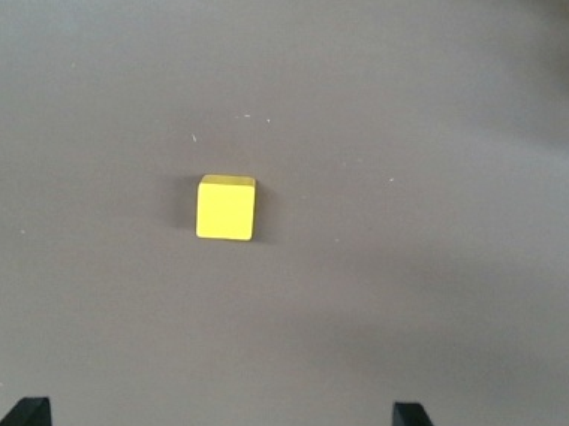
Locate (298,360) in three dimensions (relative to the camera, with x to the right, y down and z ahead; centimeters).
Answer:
(1.4, 15.4, 60.5)

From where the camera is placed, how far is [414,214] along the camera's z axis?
1.879 feet

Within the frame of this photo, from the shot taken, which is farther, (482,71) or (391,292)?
(391,292)

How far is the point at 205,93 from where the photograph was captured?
21.16 inches

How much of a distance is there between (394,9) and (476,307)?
306 millimetres

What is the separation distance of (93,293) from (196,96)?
0.224 m

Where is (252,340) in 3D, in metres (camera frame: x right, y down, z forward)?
(-0.033, 0.131, 0.598)

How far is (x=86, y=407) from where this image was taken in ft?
1.999

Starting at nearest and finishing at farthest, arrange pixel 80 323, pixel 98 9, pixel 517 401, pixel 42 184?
pixel 98 9, pixel 42 184, pixel 80 323, pixel 517 401

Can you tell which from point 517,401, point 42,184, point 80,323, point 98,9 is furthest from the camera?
point 517,401

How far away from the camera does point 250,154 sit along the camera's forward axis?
55.3cm

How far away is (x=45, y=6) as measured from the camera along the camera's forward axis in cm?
51.3

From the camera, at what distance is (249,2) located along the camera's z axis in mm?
520

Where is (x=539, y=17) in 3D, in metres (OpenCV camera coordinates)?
(0.234, -0.180, 0.533)

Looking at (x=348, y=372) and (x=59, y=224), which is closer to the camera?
(x=59, y=224)

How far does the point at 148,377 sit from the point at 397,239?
294mm

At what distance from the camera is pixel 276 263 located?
57.9 centimetres

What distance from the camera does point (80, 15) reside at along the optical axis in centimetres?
51.7

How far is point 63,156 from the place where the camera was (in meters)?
0.546

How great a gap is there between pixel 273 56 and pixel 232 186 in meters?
0.127

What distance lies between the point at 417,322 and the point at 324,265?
11.5 centimetres

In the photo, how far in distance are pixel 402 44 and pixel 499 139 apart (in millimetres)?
132

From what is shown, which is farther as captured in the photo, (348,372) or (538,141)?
(348,372)
